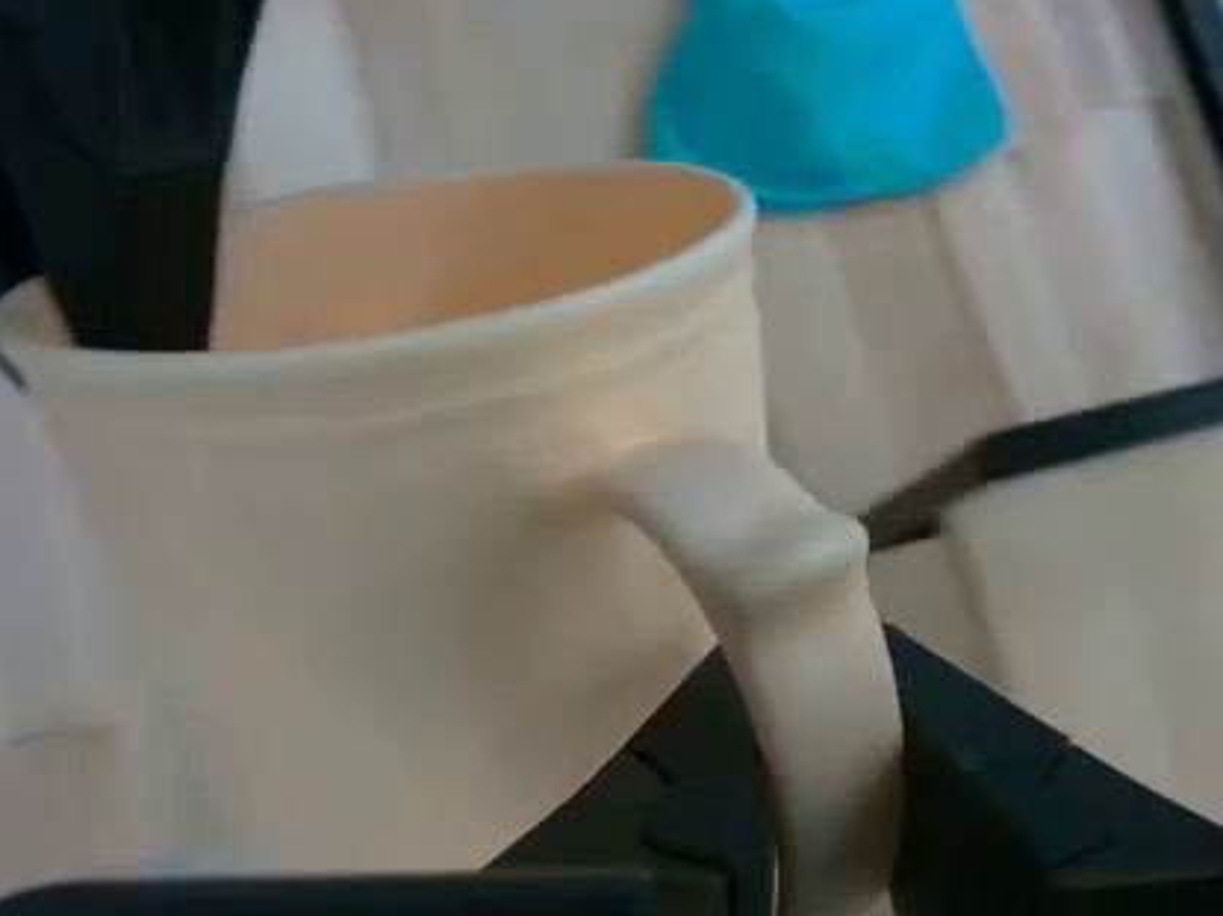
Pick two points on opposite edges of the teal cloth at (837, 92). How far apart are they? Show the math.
Actual size ≈ 14.8 cm
Endpoints: (652, 92), (997, 92)
Size in the image = 997 − 652 = 345 px
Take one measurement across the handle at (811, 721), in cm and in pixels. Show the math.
Actual size ≈ 4.2 cm
Endpoints: (701, 443), (881, 895)
Size in the image = √((881 − 701)² + (895 − 443)²) = 487 px
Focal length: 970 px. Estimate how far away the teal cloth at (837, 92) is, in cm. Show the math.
Distance from the camera = focal length × actual size / size in the image = 970 × 14.8 / 345 = 41.6 cm
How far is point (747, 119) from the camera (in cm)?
38.8
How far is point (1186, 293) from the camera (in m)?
0.418
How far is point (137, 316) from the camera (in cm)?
11.2
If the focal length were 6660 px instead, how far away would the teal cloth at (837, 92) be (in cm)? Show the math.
Distance from the camera = focal length × actual size / size in the image = 6660 × 14.8 / 345 = 285.7 cm
